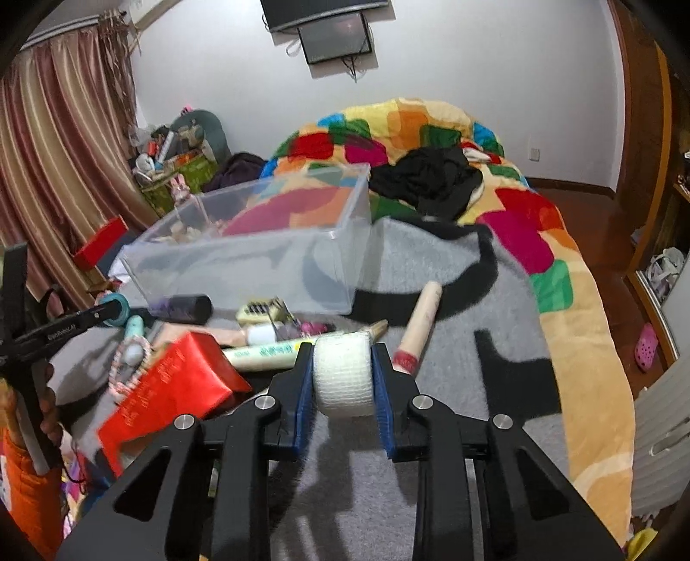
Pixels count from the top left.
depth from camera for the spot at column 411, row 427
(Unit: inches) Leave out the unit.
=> 2.7
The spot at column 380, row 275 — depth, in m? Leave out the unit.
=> 0.236
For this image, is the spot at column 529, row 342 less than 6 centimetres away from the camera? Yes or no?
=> no
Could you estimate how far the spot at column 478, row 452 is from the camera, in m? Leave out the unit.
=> 0.059
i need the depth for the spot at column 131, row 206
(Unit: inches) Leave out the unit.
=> 56.4
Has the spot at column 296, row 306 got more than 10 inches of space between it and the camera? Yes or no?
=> no
